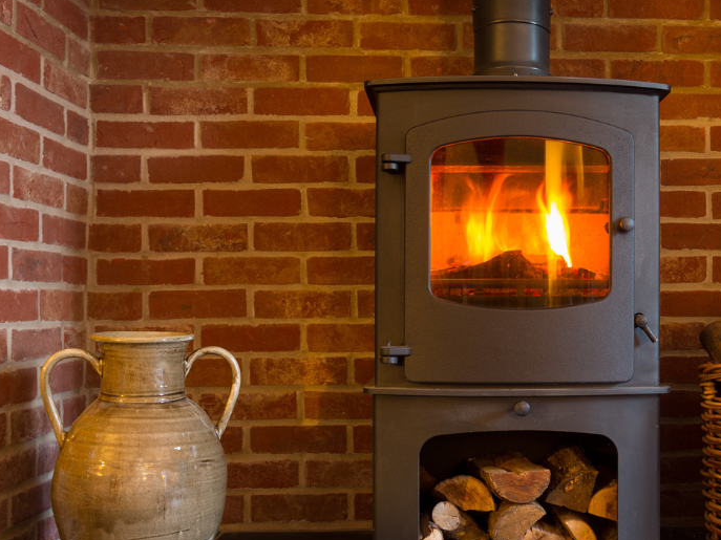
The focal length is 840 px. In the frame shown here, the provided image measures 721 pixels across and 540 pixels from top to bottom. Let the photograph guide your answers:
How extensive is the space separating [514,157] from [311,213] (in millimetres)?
684

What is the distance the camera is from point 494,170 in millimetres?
1784

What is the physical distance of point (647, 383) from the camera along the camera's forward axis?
1.70 meters

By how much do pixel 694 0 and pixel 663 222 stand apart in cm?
62

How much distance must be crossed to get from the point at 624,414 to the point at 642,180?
50cm

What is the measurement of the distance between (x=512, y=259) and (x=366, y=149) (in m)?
0.66

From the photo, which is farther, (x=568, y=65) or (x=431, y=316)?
(x=568, y=65)

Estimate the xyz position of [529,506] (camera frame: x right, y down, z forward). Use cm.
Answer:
(37, 52, 179)

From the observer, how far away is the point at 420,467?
1.88 meters

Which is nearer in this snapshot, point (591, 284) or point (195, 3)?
point (591, 284)

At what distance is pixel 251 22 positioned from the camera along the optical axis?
2318 mm

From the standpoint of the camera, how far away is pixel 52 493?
5.60 feet

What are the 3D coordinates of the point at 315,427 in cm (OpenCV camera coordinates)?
(-11, 42, 225)

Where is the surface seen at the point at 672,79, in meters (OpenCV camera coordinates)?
(0.85, -0.52, 2.18)

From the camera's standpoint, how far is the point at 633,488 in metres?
1.70

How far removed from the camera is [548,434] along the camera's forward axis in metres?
1.99

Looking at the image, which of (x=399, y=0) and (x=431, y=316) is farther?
(x=399, y=0)

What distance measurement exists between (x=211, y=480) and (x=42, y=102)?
100cm

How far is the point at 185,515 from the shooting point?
168 centimetres

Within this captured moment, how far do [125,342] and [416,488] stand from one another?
660 millimetres

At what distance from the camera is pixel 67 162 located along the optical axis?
224cm
